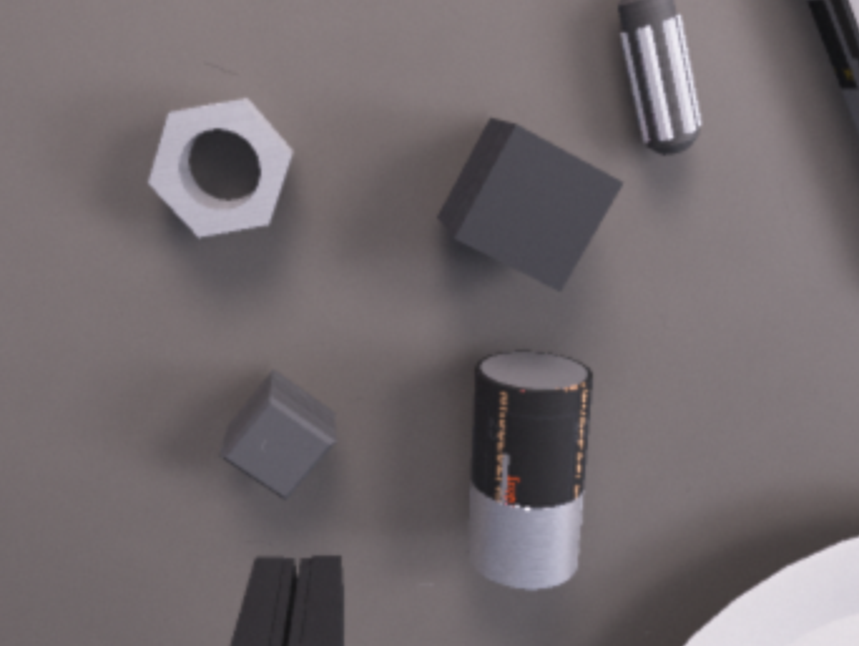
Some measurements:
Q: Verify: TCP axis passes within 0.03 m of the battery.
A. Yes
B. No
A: B
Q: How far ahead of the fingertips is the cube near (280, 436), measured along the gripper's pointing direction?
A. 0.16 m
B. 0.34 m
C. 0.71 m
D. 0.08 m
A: D
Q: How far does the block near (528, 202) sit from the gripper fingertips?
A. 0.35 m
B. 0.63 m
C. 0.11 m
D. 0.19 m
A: C
